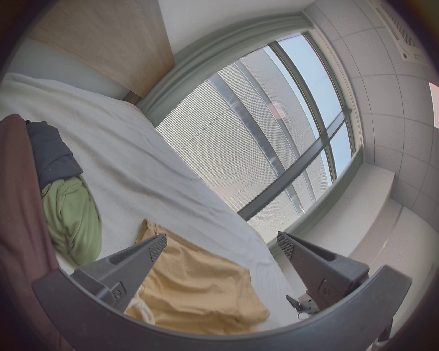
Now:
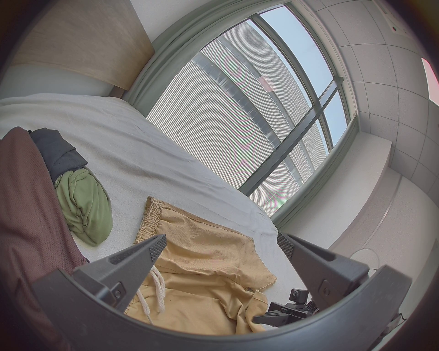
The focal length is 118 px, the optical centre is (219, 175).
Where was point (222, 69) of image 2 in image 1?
[235, 91]
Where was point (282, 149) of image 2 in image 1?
[285, 177]
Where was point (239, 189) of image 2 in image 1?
[239, 213]
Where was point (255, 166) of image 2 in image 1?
[257, 191]
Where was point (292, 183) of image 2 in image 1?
[292, 211]
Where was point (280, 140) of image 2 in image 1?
[285, 168]
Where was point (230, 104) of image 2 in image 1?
[239, 127]
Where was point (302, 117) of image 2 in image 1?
[308, 147]
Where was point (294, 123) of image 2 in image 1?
[299, 152]
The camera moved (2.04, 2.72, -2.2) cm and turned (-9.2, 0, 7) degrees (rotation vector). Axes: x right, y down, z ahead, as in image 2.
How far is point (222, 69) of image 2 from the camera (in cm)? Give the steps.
Match in image 1: (235, 91)
Lens distortion: too large to triangulate
Estimated depth ≈ 89.3 cm
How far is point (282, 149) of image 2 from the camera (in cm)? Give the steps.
Match in image 1: (285, 177)
Lens distortion: too large to triangulate
Estimated depth ≈ 136.6 cm
